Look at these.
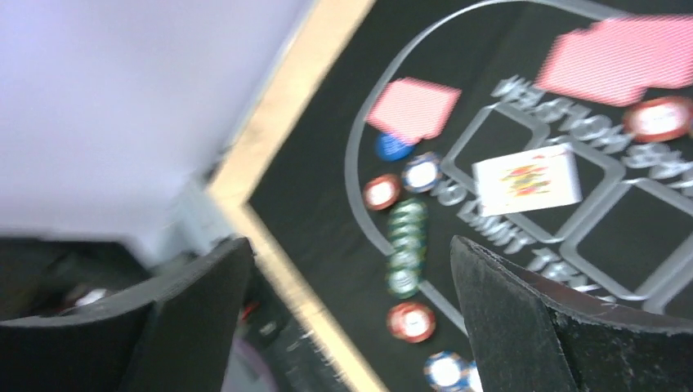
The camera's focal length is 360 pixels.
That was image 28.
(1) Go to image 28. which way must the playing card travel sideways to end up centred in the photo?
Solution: left
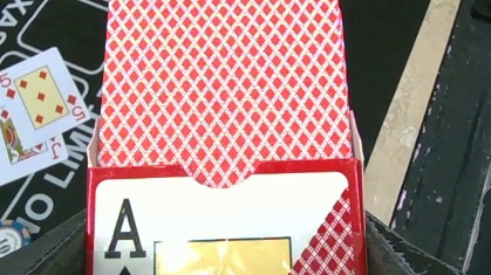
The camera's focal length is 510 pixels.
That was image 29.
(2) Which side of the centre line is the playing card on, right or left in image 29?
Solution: left
